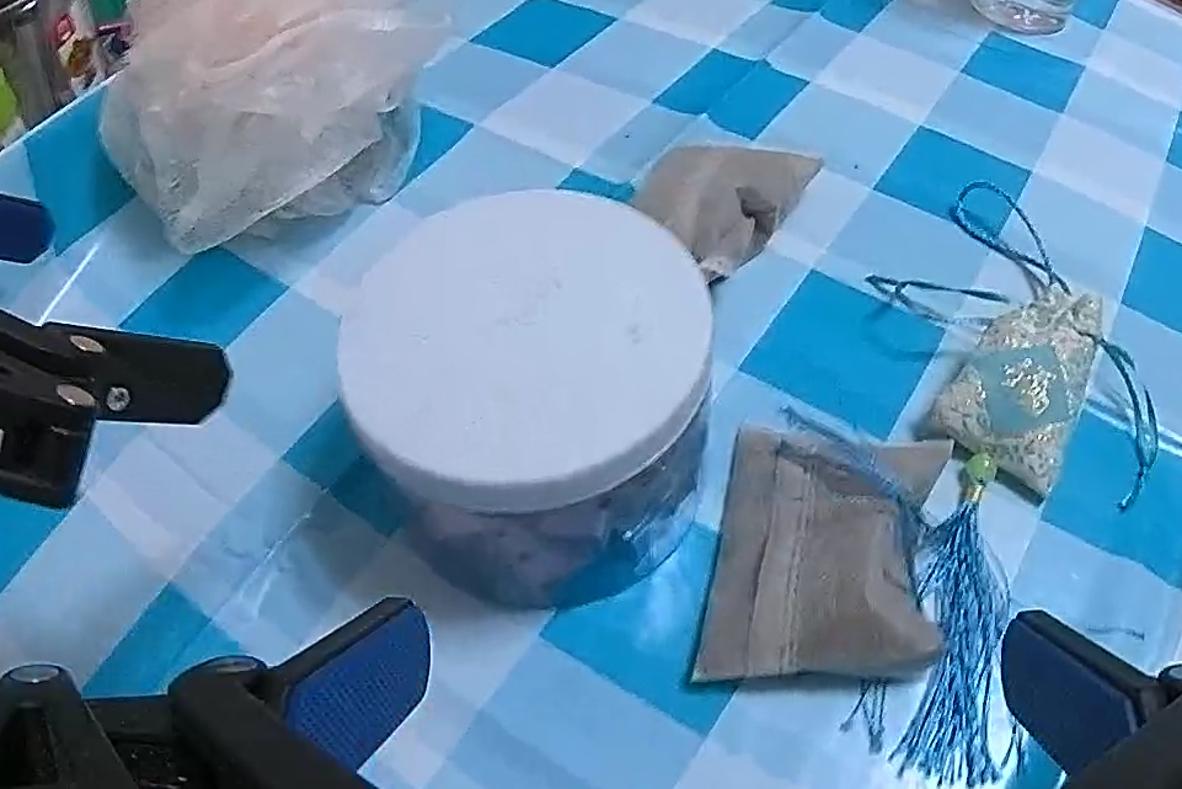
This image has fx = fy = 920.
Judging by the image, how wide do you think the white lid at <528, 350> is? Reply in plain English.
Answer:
The physical width of the white lid at <528, 350> comes out to 3.7 inches.
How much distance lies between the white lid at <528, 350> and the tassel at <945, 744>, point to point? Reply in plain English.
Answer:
Measured in 3D, the distance from the white lid at <528, 350> to the tassel at <945, 744> is 6.0 inches.
